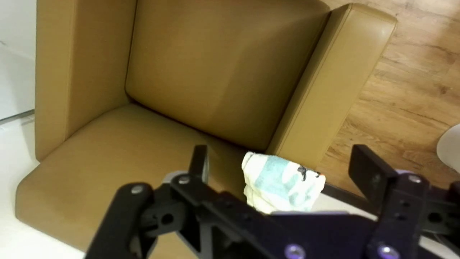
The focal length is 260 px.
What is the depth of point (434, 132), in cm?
117.1
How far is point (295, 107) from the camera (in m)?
0.578
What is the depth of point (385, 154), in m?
1.258
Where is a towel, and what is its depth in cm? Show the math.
Position in the image: (285, 185)
Opposite edges: (244, 175), (314, 200)
Size in pixels = √((314 − 244)² + (200 − 175)²) = 74 px
Real size ≈ 17.1 cm
Depth = focal length × real size ÷ size in pixels = 260 × 17.1 ÷ 74 = 60.1 cm
